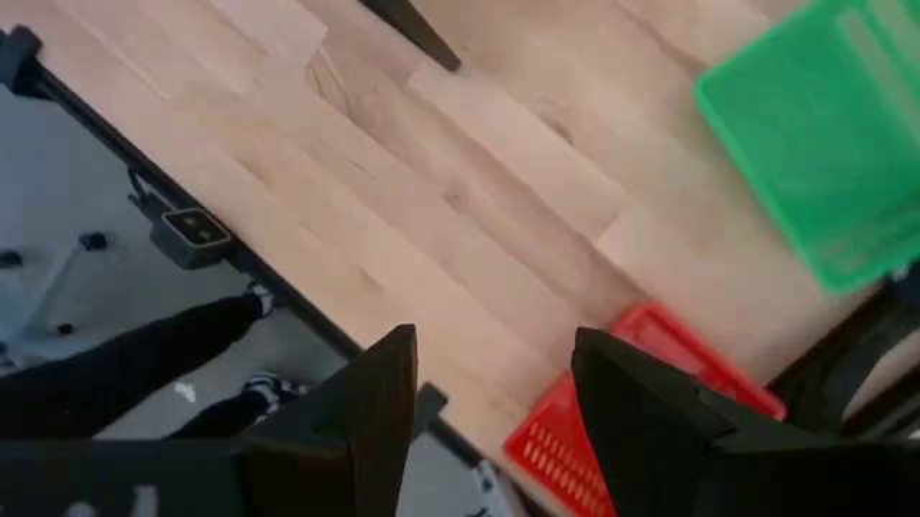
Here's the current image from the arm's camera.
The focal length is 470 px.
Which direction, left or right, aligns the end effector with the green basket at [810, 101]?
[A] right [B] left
A
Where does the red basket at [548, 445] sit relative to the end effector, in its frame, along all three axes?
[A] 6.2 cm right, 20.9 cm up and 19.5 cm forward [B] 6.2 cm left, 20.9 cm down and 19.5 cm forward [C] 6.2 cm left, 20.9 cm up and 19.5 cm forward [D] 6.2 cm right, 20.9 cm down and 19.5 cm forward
D
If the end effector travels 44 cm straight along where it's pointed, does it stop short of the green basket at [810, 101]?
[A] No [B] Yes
A
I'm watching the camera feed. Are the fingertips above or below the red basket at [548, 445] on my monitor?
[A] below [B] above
B
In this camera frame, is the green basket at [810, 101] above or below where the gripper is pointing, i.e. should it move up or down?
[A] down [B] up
B
